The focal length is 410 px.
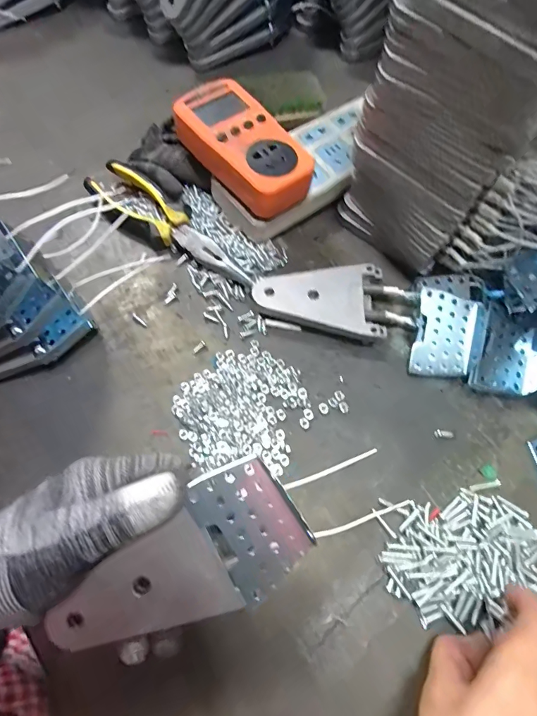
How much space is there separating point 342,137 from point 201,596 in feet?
1.327

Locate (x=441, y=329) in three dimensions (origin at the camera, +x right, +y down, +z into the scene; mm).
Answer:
(141, -23, 332)

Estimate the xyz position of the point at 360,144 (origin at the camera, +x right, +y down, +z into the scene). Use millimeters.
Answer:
(72, -168, 319)

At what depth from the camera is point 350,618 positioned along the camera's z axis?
0.263 m

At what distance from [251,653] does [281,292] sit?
252 mm

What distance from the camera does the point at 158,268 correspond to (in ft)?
1.213

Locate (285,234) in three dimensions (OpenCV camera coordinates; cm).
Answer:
(1.6, -11.8, 38.9)

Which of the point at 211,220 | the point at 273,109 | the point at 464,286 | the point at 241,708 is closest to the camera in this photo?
the point at 241,708

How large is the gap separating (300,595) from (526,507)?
0.574 ft

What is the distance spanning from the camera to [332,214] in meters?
0.401

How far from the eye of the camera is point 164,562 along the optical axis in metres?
0.211

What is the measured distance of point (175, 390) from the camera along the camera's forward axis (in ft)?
1.049

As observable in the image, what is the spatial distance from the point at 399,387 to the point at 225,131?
0.256m

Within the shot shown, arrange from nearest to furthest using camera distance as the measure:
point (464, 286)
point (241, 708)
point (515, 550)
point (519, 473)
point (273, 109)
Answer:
point (241, 708) → point (515, 550) → point (519, 473) → point (464, 286) → point (273, 109)

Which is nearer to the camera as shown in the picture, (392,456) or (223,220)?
(392,456)

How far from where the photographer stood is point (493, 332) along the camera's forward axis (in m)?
0.328

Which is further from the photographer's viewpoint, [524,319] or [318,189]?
[318,189]

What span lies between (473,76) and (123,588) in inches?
13.34

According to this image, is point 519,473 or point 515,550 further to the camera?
point 519,473

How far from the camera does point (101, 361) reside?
13.01 inches

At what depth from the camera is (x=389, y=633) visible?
0.259 m

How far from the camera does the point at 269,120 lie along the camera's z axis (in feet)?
1.153

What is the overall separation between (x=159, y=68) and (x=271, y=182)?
0.375 m
